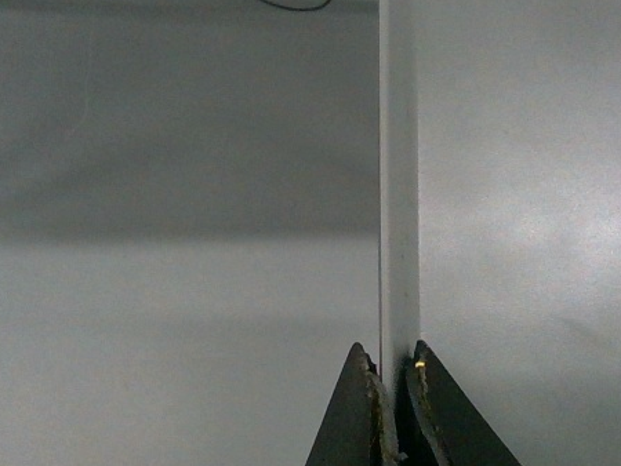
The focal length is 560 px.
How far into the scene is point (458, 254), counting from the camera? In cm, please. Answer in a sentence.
It's 11.0 cm away.
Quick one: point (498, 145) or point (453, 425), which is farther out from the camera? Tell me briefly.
Point (498, 145), by depth.
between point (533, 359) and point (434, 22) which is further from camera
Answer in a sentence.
Point (434, 22) is further.
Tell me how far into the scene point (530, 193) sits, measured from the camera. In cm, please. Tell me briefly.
Somewhere near 11.3 cm.
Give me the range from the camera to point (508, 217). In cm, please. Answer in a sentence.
The depth is 11.2 cm.
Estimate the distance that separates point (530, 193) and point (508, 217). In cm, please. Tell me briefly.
Looks like 0.7 cm.
